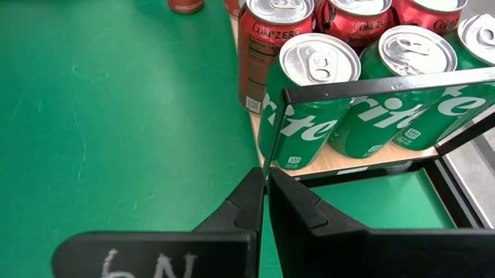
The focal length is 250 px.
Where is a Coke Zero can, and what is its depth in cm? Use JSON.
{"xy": [431, 15], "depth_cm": 20.3}
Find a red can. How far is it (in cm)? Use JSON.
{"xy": [353, 20], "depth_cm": 19.7}
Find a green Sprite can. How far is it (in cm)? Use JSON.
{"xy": [317, 60], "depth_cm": 16.6}
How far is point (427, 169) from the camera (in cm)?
30.8
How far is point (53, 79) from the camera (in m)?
0.36
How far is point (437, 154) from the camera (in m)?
0.27
